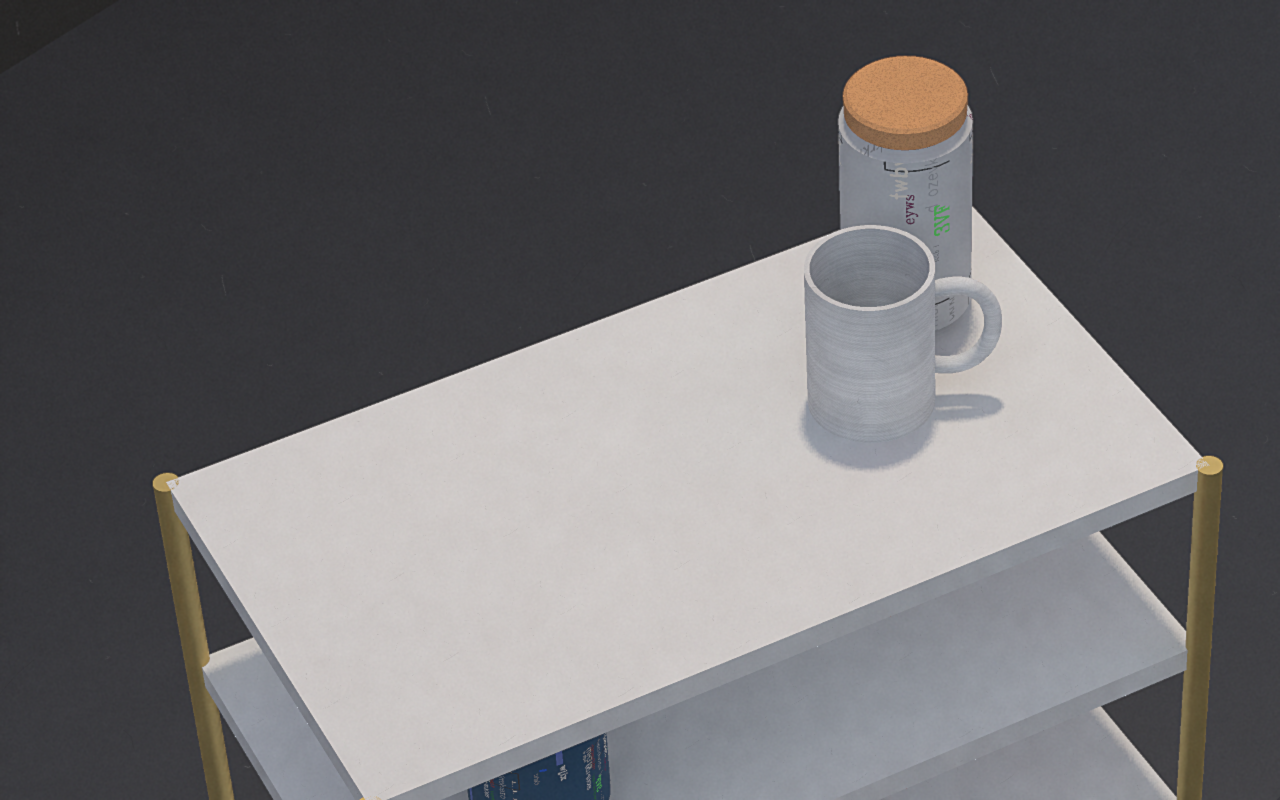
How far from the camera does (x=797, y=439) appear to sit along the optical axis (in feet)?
7.436

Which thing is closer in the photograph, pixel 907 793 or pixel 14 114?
pixel 907 793

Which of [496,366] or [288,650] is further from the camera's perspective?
[496,366]

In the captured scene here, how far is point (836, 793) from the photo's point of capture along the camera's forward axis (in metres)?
2.262

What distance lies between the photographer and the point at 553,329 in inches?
109.95

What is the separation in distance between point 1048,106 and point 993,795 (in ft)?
2.213

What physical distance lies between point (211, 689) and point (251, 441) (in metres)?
0.397

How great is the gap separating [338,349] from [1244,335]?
0.609 m

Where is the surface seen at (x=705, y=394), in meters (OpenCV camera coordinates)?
(0.037, -0.003, 2.297)

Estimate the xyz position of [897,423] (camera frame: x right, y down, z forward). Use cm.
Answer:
(14.1, 1.3, 225.5)

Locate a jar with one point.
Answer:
[911, 162]

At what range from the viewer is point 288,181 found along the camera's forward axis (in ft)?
9.591

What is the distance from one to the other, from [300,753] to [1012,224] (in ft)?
2.542

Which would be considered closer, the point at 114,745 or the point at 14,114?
the point at 114,745

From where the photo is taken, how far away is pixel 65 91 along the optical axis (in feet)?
9.884

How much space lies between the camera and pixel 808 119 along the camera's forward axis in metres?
2.946

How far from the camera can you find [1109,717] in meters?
2.484

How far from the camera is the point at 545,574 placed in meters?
2.199
